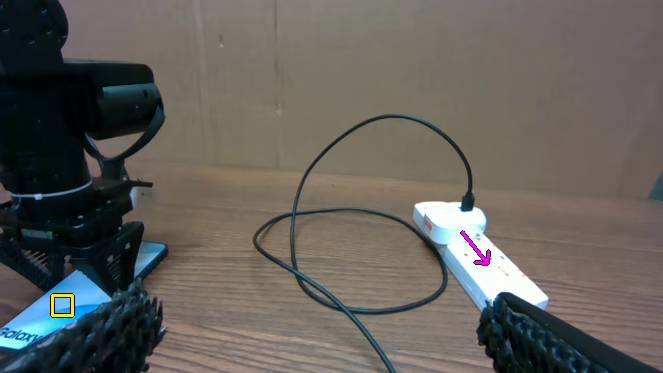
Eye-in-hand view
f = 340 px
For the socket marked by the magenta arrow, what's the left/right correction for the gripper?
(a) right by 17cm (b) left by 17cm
a
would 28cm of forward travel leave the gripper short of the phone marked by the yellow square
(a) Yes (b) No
b
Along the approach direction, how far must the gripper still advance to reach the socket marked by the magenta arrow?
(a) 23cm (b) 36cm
a
